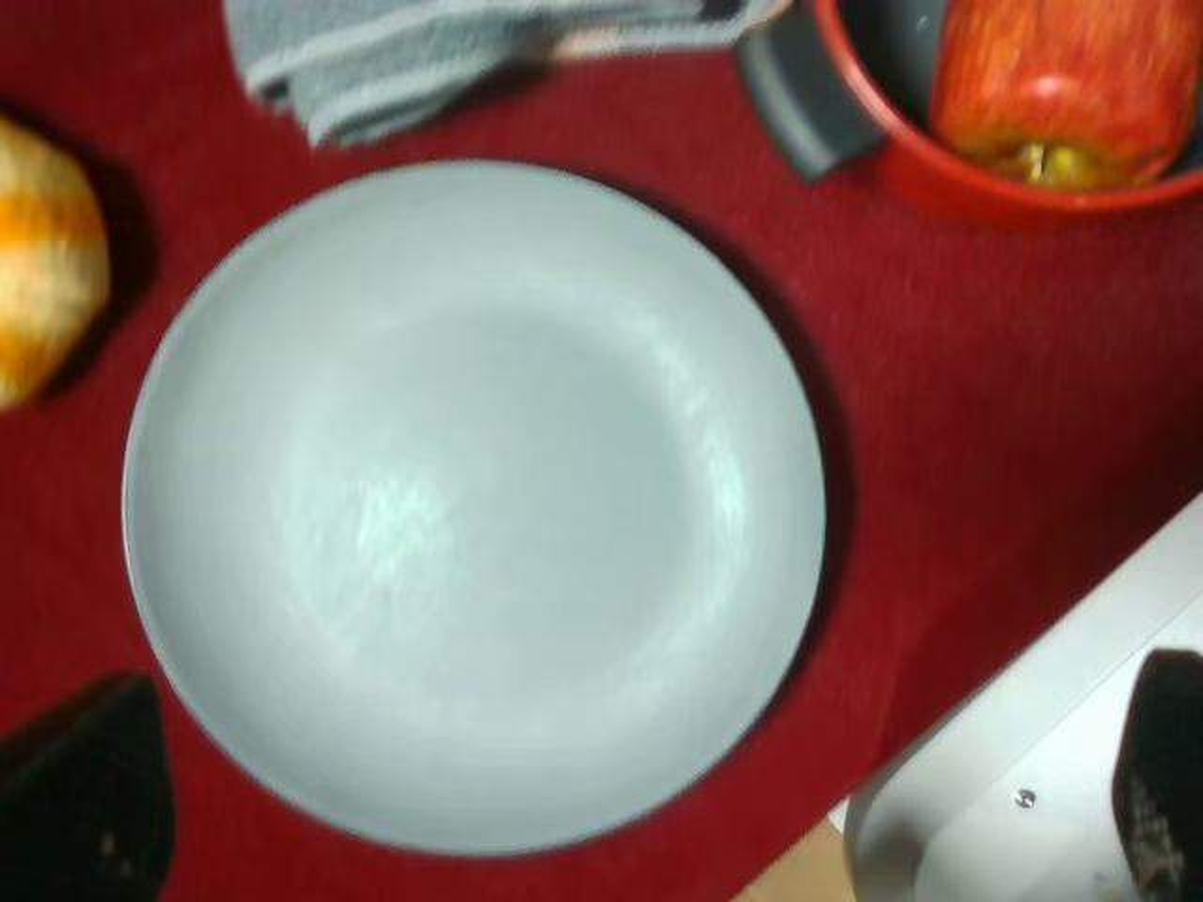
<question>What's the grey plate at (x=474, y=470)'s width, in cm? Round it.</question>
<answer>The physical width of the grey plate at (x=474, y=470) comes out to 22 centimeters.</answer>
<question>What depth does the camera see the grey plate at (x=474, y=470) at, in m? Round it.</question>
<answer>From the lens, the grey plate at (x=474, y=470) is about 0.37 meters away.</answer>
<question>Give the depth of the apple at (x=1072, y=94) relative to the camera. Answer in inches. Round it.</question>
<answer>In camera coordinates, the apple at (x=1072, y=94) has a depth of 11 inches.</answer>
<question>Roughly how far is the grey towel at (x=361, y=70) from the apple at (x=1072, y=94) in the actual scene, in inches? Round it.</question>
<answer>The segment joining the grey towel at (x=361, y=70) and the apple at (x=1072, y=94) has a length of 8 inches.</answer>
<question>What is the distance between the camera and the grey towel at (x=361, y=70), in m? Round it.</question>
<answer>The grey towel at (x=361, y=70) sits 0.34 meters from the camera.</answer>
